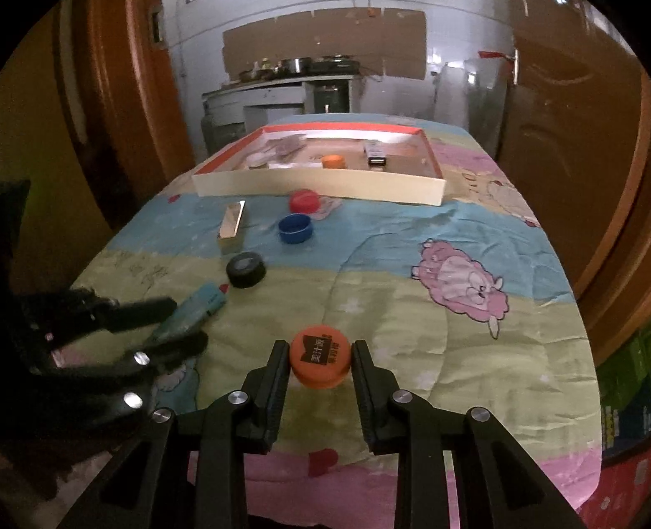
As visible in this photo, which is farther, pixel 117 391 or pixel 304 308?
pixel 304 308

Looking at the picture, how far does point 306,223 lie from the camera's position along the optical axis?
0.22 meters

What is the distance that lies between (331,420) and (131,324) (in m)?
0.14

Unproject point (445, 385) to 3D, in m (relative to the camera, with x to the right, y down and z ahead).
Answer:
(0.068, 0.066, 0.122)

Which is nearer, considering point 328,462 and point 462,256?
point 328,462

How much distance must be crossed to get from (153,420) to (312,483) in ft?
0.26

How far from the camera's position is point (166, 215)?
0.28 m

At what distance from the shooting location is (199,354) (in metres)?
0.14

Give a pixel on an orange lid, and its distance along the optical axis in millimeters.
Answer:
(320,356), 113 millimeters

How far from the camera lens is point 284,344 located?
0.378ft

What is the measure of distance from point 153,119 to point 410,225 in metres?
0.41

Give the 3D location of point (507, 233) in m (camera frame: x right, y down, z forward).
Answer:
(0.188, -0.035, 0.219)

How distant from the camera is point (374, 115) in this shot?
63.5cm

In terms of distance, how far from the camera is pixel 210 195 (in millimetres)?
306

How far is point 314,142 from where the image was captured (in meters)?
0.42

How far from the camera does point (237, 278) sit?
18.3cm

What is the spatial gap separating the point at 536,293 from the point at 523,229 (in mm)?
101

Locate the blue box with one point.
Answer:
(194,310)

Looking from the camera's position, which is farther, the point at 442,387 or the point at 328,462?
the point at 442,387
